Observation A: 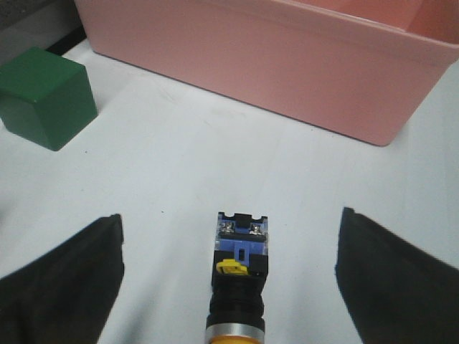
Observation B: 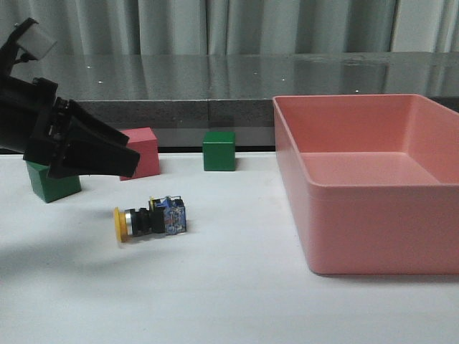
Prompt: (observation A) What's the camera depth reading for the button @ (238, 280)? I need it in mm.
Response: ~181 mm

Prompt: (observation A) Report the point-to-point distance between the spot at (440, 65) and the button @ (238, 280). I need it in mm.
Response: ~180 mm

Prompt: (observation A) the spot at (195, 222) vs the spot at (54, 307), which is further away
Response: The spot at (195, 222)

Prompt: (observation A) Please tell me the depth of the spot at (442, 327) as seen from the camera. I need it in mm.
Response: ~64 mm

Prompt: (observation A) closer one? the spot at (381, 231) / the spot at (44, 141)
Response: The spot at (381, 231)

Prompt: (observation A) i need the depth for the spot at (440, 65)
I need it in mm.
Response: ~223 mm

